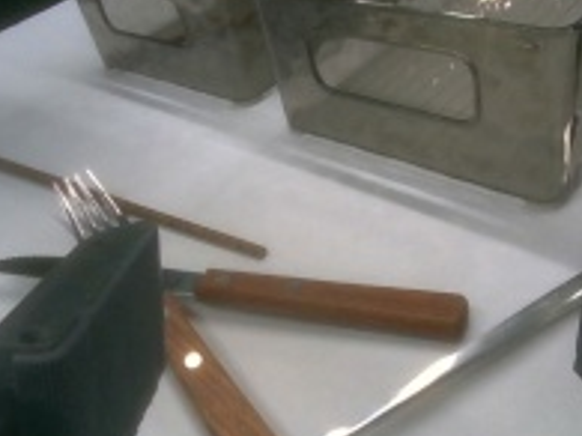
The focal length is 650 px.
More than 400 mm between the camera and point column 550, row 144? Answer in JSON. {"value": false}
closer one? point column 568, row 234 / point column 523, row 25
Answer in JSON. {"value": "point column 523, row 25"}
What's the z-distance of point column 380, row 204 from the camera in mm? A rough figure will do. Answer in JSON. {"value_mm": 278}
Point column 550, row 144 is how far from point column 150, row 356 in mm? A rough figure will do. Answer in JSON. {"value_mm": 188}
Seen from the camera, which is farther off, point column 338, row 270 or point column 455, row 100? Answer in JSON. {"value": "point column 455, row 100"}
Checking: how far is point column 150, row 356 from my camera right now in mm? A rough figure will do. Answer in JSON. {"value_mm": 94}
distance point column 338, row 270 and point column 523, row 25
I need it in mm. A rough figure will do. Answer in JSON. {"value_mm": 111}
